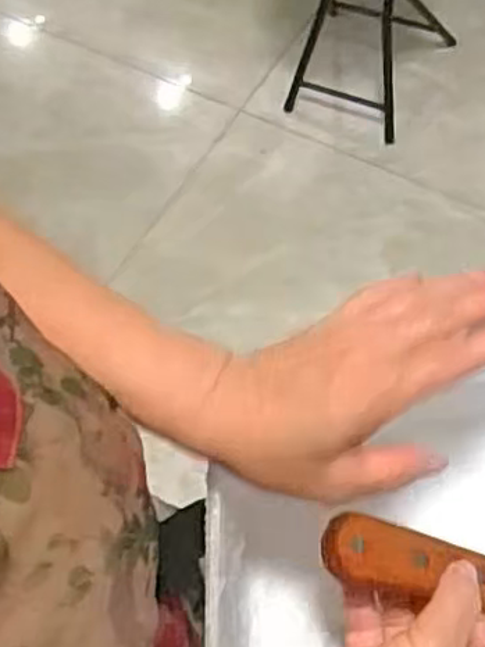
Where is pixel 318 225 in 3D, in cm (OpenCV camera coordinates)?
(13.5, -17.4, 141.3)

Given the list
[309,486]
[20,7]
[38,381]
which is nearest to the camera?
[38,381]

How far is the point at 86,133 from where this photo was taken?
167.1cm

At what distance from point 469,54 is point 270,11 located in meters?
0.44

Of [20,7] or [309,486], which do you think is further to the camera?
[20,7]

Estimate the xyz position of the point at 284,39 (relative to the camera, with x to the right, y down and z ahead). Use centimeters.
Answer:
(8.6, -60.2, 165.6)

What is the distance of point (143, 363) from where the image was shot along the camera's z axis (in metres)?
0.38

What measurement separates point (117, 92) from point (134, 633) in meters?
1.54

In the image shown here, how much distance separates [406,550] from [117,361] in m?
0.16

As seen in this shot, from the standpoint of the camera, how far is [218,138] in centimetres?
157.5

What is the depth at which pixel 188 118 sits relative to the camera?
1633 millimetres

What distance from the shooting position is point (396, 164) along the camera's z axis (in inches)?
56.93

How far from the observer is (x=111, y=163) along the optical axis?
1664 millimetres

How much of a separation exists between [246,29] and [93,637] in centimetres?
163.5

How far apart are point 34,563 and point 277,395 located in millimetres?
128

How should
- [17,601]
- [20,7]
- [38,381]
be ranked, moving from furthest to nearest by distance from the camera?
1. [20,7]
2. [38,381]
3. [17,601]

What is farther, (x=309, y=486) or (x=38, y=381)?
(x=309, y=486)

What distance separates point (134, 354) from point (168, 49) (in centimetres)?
163.1

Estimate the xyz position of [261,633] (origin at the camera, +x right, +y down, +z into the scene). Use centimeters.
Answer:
(1.3, 17.1, 48.6)

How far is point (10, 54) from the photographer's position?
207.4 centimetres

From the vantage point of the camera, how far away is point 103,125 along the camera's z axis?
1.67 metres

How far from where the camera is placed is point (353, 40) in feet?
5.03
